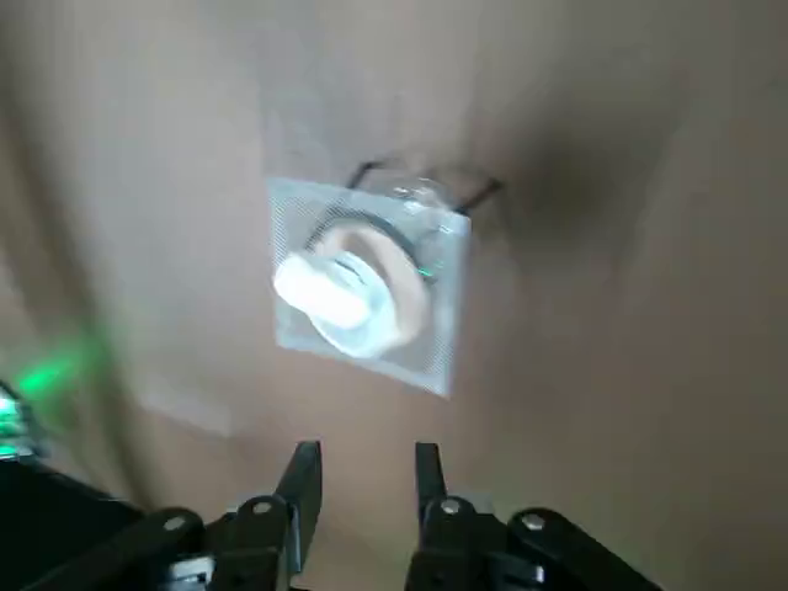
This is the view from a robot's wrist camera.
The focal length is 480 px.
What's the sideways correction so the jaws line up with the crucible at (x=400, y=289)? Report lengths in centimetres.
right by 1 centimetre

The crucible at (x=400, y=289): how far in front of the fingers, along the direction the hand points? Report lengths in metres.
roughly 0.14 metres

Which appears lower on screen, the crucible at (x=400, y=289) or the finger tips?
the finger tips

